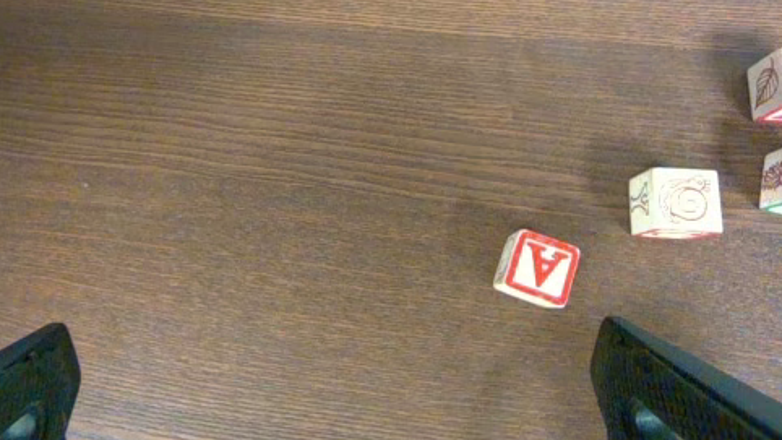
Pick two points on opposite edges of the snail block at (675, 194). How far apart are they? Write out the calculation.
Actual size ≈ 3.4 cm
Edge pixels: (675, 169), (675, 237)
Apparent size = 237 − 169 = 68 px
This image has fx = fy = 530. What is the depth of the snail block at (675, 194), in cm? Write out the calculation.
Distance = focal length × actual size / apparent size = 530 × 3.4 / 68 = 26.5 cm
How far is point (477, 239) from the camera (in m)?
0.29
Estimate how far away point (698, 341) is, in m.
0.27
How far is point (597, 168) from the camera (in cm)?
29.7
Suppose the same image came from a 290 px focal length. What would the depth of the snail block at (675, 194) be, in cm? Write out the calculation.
Distance = focal length × actual size / apparent size = 290 × 3.4 / 68 = 14.5 cm
